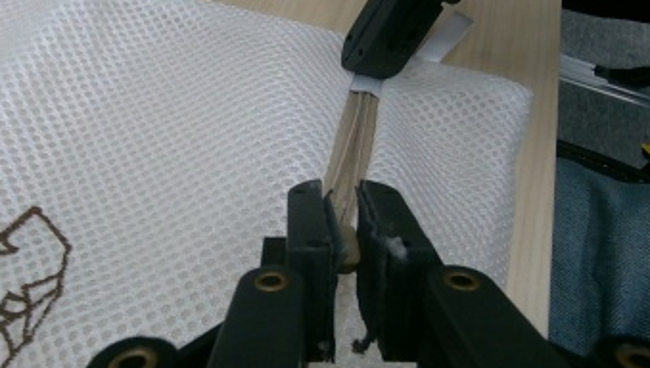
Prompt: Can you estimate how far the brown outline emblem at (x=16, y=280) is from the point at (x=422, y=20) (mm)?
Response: About 170 mm

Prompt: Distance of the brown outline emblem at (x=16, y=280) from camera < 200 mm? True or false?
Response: True

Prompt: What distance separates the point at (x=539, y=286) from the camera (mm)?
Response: About 158 mm

